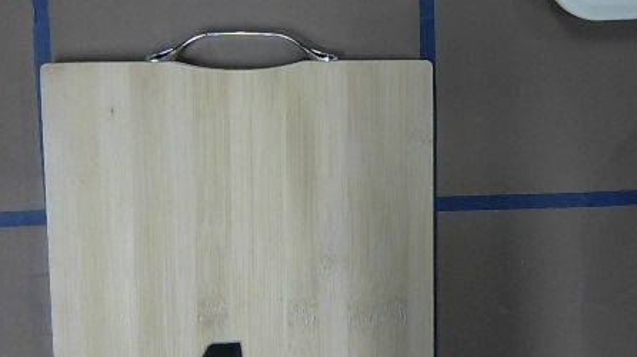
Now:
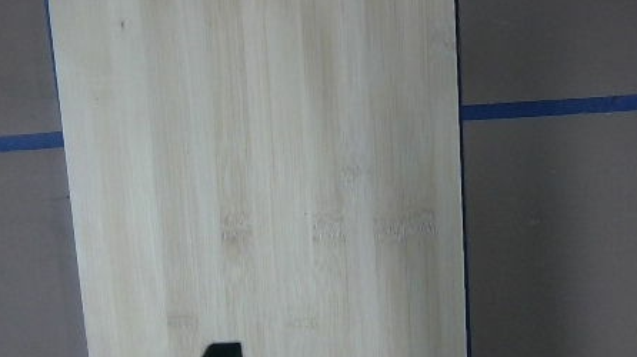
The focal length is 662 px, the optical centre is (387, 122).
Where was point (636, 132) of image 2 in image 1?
[601, 229]
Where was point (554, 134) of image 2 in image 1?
[524, 229]
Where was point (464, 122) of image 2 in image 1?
[438, 213]
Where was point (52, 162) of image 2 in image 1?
[32, 239]
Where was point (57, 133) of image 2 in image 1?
[40, 211]
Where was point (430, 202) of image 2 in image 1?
[403, 290]
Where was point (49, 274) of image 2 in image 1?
[23, 351]
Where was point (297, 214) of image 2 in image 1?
[274, 299]
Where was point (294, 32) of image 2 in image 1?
[279, 123]
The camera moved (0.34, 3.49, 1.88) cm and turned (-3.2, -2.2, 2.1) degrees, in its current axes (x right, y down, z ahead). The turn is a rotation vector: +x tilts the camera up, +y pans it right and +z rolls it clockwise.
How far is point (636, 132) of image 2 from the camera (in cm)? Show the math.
In image 1: (601, 229)
Lens distortion: small
Without the rotation = (601, 229) rotated by (3.2, 2.2, -2.1) degrees = (631, 184)
Disparity in y = 184 − 132 = 52 px
Pixels from centre = 184 − 122 = 62 px
Depth = (focal length × move down − pixels from centre × move ahead) ÷ disparity = (662 × 3.49 − 62 × 1.88) ÷ 52 = (2310.38 − 116.56) ÷ 52 = 2193.82 ÷ 52 = 42.2 cm
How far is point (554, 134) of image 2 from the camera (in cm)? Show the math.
In image 1: (524, 229)
Lens distortion: small
Without the rotation = (524, 229) rotated by (3.2, 2.2, -2.1) degrees = (553, 187)
Disparity in y = 187 − 134 = 53 px
Pixels from centre = 187 − 122 = 65 px
Depth = (focal length × move down − pixels from centre × move ahead) ÷ disparity = (662 × 3.49 − 65 × 1.88) ÷ 53 = (2310.38 − 122.2) ÷ 53 = 2188.18 ÷ 53 = 41.3 cm
